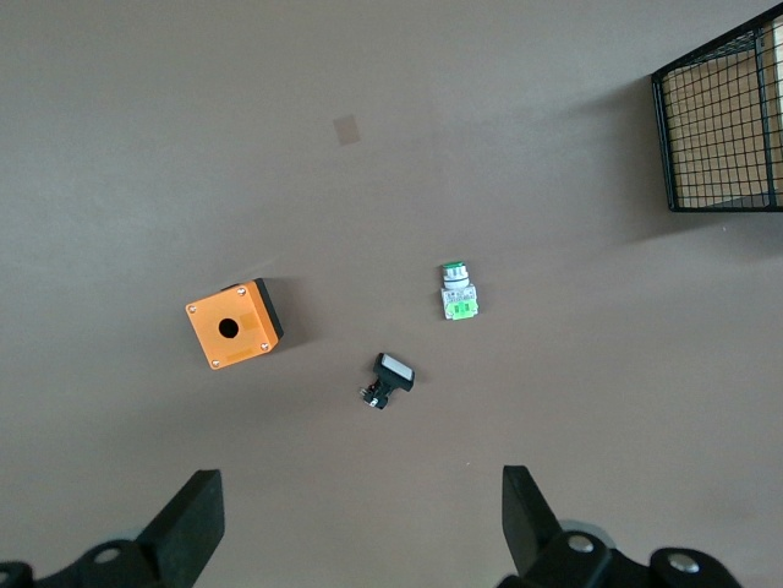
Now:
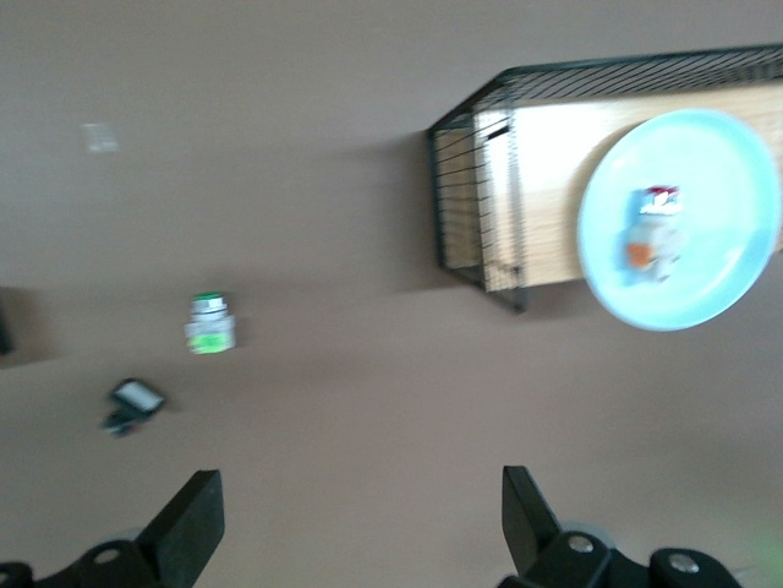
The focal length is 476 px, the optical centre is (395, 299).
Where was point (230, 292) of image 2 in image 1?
[471, 259]
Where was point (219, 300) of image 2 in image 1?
[462, 268]
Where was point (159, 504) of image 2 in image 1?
[414, 470]
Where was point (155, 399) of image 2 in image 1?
[410, 370]
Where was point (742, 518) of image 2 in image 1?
out of view
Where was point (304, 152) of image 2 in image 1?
[533, 114]
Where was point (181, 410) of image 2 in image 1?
[432, 380]
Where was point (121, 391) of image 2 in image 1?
[385, 362]
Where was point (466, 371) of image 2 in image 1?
[706, 316]
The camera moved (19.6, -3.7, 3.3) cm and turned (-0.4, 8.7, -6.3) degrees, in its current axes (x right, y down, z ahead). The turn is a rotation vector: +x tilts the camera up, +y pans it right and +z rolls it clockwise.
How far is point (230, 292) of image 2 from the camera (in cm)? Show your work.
Same point in image 1: (471, 259)
Lens distortion: small
Corrected for the turn = (471, 259) rotated by (0.4, -8.7, 6.3) degrees = (402, 261)
Parallax in x = 402 - 230 = 172 px
Pixels from centre = 402 - 395 = 7 px
Depth = (focal length * move right - pixels from centre * move ahead) / parallax = (476 * 19.6 - 7 * 3.3) / 172 = (9329.6 - 23.1) / 172 = 9306.5 / 172 = 54.1 cm
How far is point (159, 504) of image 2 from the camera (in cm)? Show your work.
Same point in image 1: (414, 470)
Lens distortion: small
Corrected for the turn = (414, 470) rotated by (0.4, -8.7, 6.3) degrees = (323, 465)
Parallax in x = 323 - 159 = 164 px
Pixels from centre = 323 - 395 = -72 px
Depth = (focal length * move right - pixels from centre * move ahead) / parallax = (476 * 19.6 - (-72) * 3.3) / 164 = (9329.6 - (-237.6)) / 164 = 9567.2 / 164 = 58.3 cm
